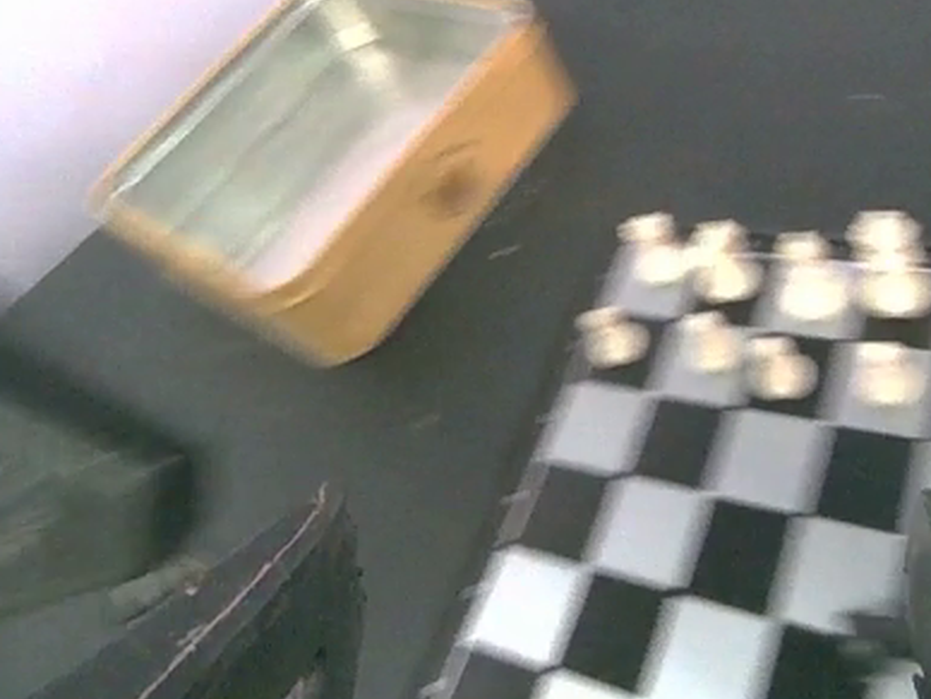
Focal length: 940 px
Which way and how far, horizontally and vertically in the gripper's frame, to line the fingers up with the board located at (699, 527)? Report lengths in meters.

right: 0.023 / down: 0.143

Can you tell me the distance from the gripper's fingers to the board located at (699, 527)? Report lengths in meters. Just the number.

0.211

